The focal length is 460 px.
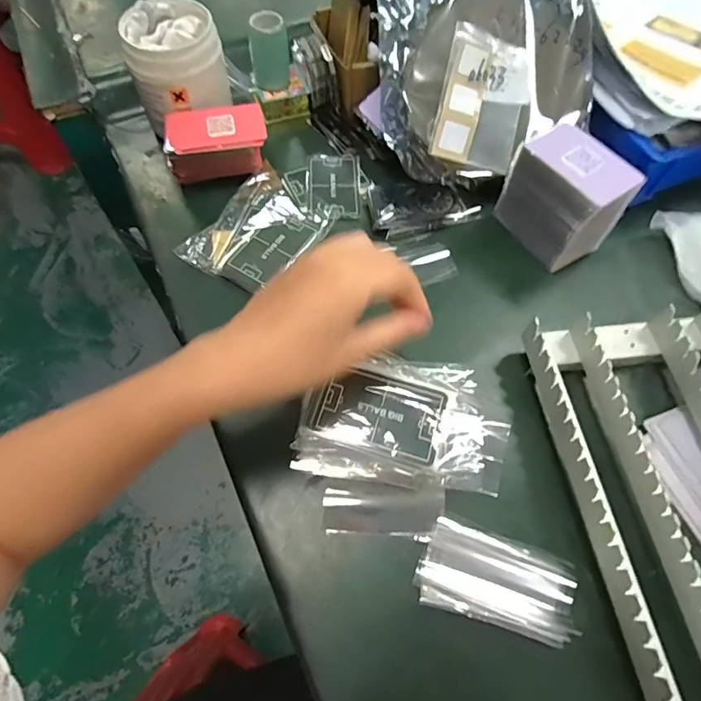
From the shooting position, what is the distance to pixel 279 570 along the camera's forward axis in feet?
1.070

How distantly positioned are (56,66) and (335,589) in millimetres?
642

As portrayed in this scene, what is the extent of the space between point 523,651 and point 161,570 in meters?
0.901

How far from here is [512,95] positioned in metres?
0.441

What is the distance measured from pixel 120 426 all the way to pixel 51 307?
1.208 metres

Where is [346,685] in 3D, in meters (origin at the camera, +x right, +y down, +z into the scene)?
(-0.003, 0.215, 0.299)

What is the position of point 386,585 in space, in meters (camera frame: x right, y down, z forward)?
(0.024, 0.163, 0.324)

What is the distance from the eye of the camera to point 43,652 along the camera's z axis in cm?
90.1

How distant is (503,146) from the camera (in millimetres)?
446

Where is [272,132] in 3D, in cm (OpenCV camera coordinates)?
(-9.1, -25.1, 53.0)

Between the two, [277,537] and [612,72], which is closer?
[277,537]

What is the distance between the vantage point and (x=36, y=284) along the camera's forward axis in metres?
1.289

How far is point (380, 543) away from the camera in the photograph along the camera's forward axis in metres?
0.335

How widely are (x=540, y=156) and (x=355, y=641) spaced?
0.397 meters

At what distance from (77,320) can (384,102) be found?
1.126 metres

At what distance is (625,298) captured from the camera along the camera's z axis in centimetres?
44.1

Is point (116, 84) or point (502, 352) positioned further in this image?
point (116, 84)

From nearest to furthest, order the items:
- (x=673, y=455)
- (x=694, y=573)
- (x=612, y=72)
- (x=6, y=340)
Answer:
(x=694, y=573)
(x=673, y=455)
(x=612, y=72)
(x=6, y=340)

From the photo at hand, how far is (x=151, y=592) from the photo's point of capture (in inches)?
37.86

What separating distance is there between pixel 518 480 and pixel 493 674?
0.129 m

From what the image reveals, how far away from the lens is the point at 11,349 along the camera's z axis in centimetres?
121.0

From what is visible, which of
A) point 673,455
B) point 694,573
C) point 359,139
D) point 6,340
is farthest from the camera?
point 6,340

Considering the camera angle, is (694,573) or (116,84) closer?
(694,573)
